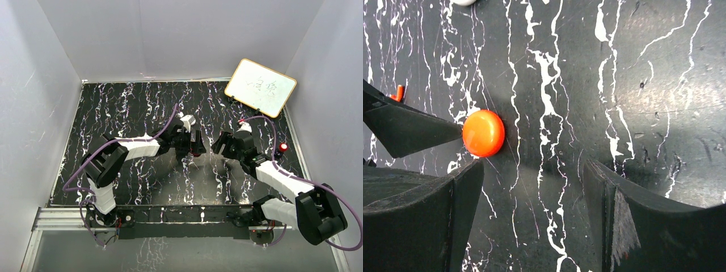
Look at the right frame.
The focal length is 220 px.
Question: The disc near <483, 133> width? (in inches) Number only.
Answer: 1.9

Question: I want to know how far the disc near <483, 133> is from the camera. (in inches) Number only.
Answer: 8.7

